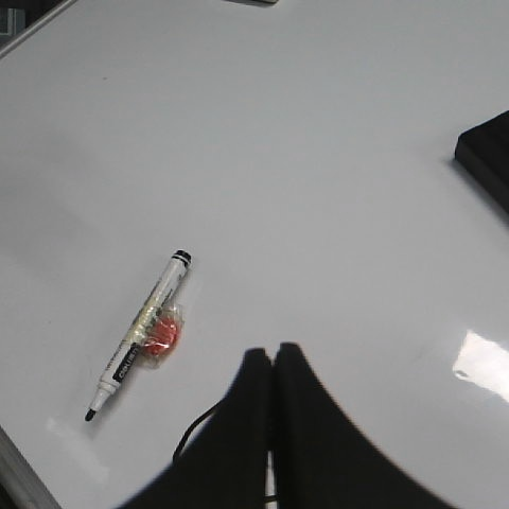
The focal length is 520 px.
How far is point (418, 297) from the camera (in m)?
0.375
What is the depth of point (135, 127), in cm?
53.0
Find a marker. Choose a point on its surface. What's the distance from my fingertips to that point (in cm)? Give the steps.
Where the fingertips would meet: at (278, 384), depth ≈ 11.7 cm
Marker: at (126, 354), depth ≈ 37.2 cm
Forward = object depth - fingertip depth = 37.2 - 11.7 = 25.5 cm
Right of the fingertips ≈ -10.7 cm
Down from the fingertips ≈ 4.8 cm
Distance = √(forward² + right² + down²) = √(25.5² + (-10.7)² + 4.8²) = 28.1 cm
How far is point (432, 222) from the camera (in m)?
0.404
